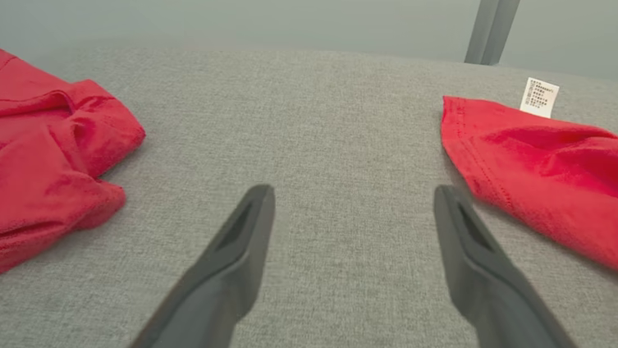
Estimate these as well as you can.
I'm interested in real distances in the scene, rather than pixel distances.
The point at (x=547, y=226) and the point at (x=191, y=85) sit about 10.8 inches from each other.
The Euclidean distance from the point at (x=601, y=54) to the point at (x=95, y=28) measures 35.8 inches.
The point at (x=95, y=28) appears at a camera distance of 28.7 inches.
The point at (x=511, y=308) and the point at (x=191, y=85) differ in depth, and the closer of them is the point at (x=511, y=308).
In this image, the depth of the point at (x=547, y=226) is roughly 8.2 inches.
